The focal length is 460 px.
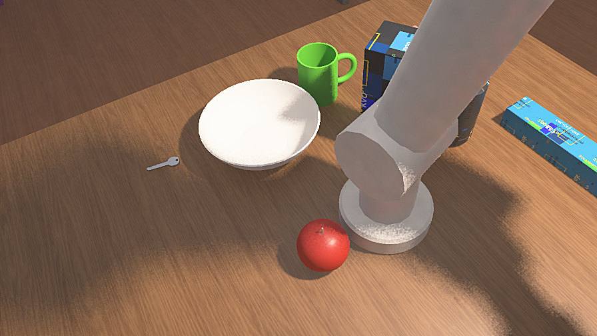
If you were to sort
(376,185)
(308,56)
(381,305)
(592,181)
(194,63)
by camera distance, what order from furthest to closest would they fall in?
(194,63) → (308,56) → (592,181) → (381,305) → (376,185)

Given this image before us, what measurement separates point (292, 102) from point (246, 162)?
131mm

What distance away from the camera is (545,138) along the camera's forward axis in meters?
0.672

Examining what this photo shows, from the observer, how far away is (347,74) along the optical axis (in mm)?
793

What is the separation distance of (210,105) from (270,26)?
5.991 ft

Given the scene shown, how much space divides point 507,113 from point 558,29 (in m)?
1.937

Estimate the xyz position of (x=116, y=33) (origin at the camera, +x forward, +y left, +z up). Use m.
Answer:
(2.482, 0.990, 0.736)

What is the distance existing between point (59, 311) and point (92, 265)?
6.9 cm

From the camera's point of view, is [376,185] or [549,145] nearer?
[376,185]

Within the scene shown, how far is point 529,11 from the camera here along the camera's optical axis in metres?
0.304

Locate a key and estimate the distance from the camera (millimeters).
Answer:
(170, 163), 725 millimeters

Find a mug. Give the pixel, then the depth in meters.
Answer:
(323, 76), 0.736 meters

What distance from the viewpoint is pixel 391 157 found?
1.500 ft

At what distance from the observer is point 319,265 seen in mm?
558

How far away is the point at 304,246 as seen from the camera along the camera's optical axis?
56.2 centimetres

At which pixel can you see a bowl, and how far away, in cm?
[259, 124], 76.6 cm

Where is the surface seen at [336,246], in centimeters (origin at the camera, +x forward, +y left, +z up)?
(55.5, -4.7, -9.5)

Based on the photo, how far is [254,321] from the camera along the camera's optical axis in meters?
0.561

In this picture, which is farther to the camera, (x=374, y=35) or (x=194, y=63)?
(x=194, y=63)

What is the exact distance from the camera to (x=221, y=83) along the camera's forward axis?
843mm
